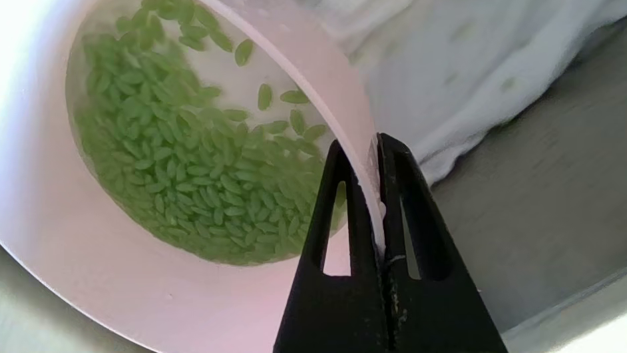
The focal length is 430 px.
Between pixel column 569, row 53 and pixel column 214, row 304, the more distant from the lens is pixel column 569, row 53.
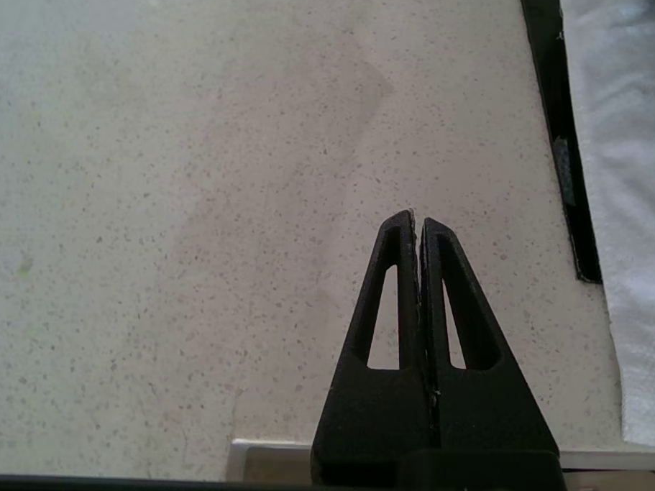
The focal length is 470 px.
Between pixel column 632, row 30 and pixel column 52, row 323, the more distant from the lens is pixel column 632, row 30.
